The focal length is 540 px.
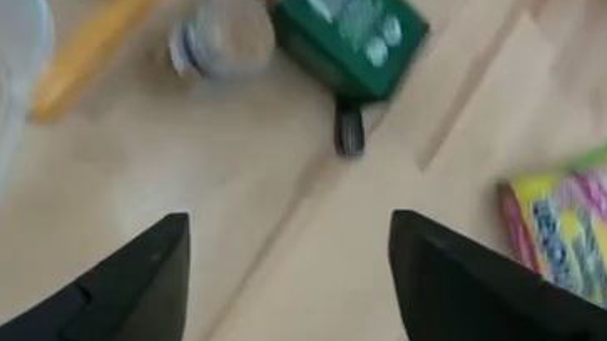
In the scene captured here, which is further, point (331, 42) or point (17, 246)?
point (331, 42)

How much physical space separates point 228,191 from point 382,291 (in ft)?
0.364

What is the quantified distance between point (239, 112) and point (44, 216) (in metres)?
0.108

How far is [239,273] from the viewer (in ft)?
0.902

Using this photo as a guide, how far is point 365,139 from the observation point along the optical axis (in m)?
0.319

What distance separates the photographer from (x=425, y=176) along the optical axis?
0.341 metres

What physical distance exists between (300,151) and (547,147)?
20.2 centimetres

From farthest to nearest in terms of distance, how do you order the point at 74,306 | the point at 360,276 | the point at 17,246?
the point at 360,276 → the point at 17,246 → the point at 74,306

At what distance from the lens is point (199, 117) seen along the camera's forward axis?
0.877ft

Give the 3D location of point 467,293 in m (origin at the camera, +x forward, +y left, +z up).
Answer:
(0.081, -0.023, -0.017)

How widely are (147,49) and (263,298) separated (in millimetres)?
138

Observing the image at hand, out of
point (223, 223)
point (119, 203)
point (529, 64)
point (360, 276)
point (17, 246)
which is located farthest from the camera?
point (529, 64)

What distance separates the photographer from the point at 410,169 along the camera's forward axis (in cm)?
33.5

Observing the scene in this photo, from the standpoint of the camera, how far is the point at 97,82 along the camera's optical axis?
0.242 meters

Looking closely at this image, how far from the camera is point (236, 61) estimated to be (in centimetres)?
21.9

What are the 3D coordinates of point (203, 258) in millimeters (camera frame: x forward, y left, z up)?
(265, 50, -43)

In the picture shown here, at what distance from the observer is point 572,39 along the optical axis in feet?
1.385

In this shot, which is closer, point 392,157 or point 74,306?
point 74,306

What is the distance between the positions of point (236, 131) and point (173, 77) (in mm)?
43

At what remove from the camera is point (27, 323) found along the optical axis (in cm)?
6.1

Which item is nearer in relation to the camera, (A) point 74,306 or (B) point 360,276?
(A) point 74,306

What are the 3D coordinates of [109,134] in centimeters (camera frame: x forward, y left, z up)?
(24.4, 9.0, 1.7)

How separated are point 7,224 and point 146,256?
6.77 inches
